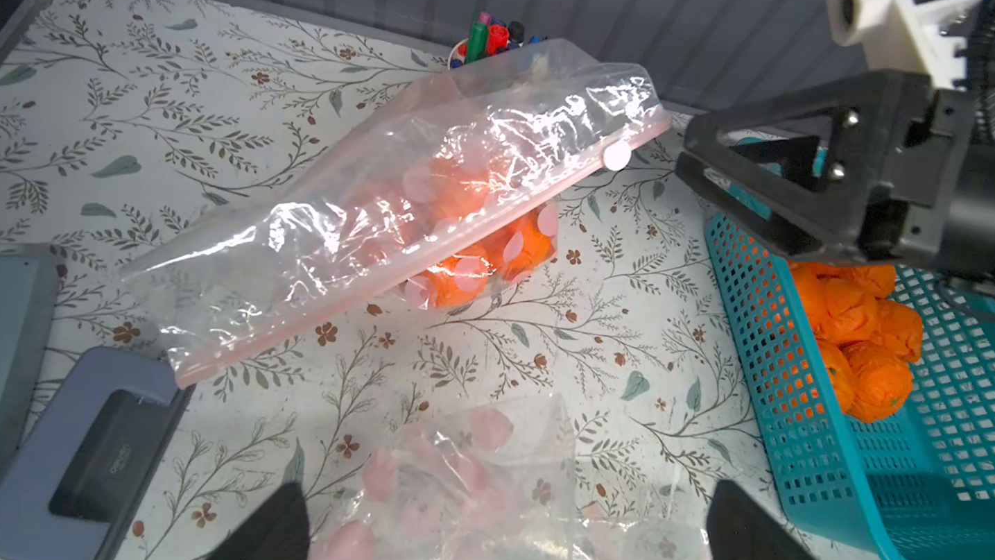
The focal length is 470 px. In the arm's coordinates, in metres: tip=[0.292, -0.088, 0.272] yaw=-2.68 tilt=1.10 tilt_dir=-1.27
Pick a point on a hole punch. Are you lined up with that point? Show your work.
Hole punch: at (86, 457)
Going straight down, the gripper lands at: (385, 557)
Error right in the image ≈ -0.177 m
Error up in the image ≈ 0.042 m
Image right, in the arm's axes = (cos(yaw), sin(yaw)) = (cos(-2.68), sin(-2.68)) = (-0.895, -0.445)
Image up, in the arm's axes = (-sin(yaw), cos(yaw)) = (0.445, -0.895)
Move = error right * image right + error up * image up = -0.177 * (-0.895, -0.445) + 0.042 * (0.445, -0.895) = (0.177, 0.041) m
Target = tip + move = (0.292, -0.088) + (0.177, 0.041) = (0.469, -0.047) m
Length of the move = sqrt(0.177^2 + 0.041^2) = 0.182 m
Lined up (within 0.02 m)? 0.182 >= 0.02, so no
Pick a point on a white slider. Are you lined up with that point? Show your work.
White slider: at (617, 156)
Going straight down, the gripper lands at: (385, 557)
Error right in the image ≈ 0.069 m
Error up in the image ≈ 0.148 m
Image right, in the arm's axes = (cos(yaw), sin(yaw)) = (cos(-2.68), sin(-2.68)) = (-0.895, -0.445)
Image up, in the arm's axes = (-sin(yaw), cos(yaw)) = (0.445, -0.895)
Move = error right * image right + error up * image up = 0.069 * (-0.895, -0.445) + 0.148 * (0.445, -0.895) = (0.004, -0.163) m
Target = tip + move = (0.292, -0.088) + (0.004, -0.163) = (0.296, -0.251) m
Length of the move = sqrt(0.004^2 + (-0.163)^2) = 0.163 m
Lined up (within 0.02 m)? 0.163 >= 0.02, so no
